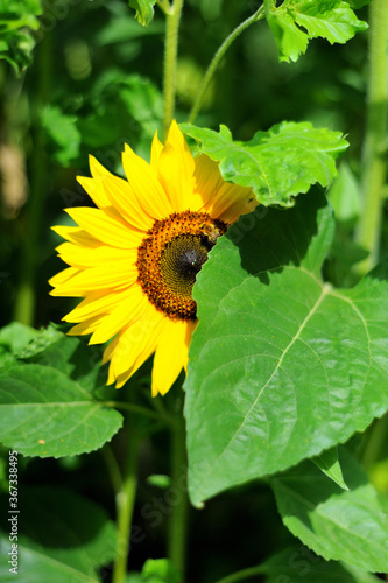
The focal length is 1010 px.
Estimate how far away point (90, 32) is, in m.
0.81
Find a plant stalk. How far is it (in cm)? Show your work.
Pixel: (180, 500)
Endpoints: (181, 412), (181, 581)
Size in pixels = 581 - 412 = 169 px
True size ≈ 10.4 cm
Depth = focal length × true size / size in pixels = 1010 × 10.4 / 169 = 62.2 cm
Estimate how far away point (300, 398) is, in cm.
49.1
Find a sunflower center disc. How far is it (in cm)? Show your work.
Pixel: (176, 260)
Endpoints: (160, 309), (192, 212)
Size in pixels = √((192 - 160)² + (309 - 212)²) = 102 px
True size ≈ 5.5 cm
Depth = focal length × true size / size in pixels = 1010 × 5.5 / 102 = 54.5 cm
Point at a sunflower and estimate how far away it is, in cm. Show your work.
Pixel: (146, 254)
Endpoints: (108, 383), (176, 124)
Size in pixels = √((176 - 108)² + (383 - 124)²) = 268 px
True size ≈ 14.2 cm
Depth = focal length × true size / size in pixels = 1010 × 14.2 / 268 = 53.5 cm
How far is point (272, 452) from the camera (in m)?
0.47
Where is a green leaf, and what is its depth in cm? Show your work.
Pixel: (267, 155)
Endpoints: (199, 150), (334, 162)
Size in pixels = √((334 - 199)² + (162 - 150)²) = 136 px
True size ≈ 6.9 cm
Depth = focal length × true size / size in pixels = 1010 × 6.9 / 136 = 51.2 cm
